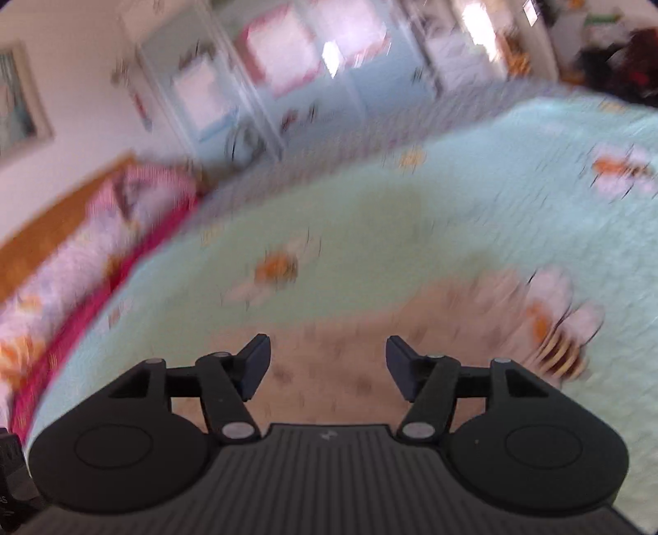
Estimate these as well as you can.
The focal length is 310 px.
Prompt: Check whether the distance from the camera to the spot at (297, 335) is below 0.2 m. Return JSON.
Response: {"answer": false}

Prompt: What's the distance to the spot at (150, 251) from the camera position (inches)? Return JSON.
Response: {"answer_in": 40.9}

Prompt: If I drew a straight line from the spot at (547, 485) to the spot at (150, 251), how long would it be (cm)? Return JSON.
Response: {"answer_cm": 124.8}

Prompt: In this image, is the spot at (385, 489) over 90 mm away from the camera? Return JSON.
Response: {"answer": false}

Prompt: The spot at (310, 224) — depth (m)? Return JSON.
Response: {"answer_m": 0.525}

